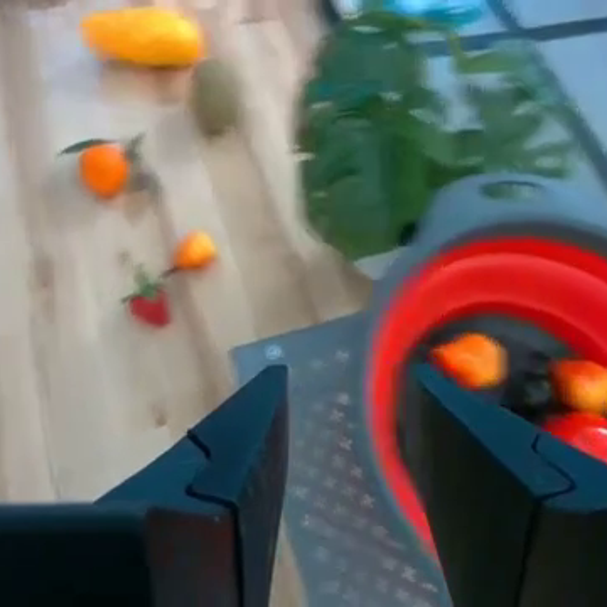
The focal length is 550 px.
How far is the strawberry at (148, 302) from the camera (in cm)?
45.4
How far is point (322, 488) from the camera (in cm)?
29.1
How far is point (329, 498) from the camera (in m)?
0.29
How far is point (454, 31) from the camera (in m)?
0.34
